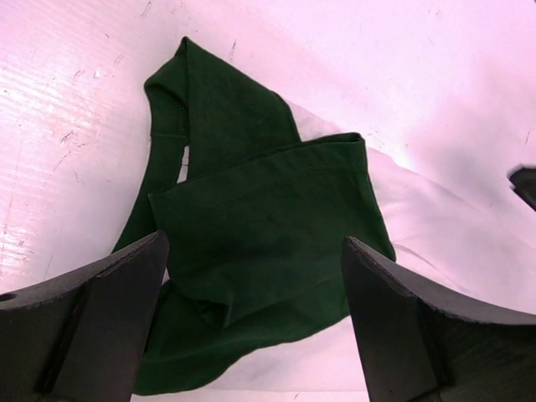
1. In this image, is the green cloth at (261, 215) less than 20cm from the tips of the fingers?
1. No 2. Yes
2. Yes
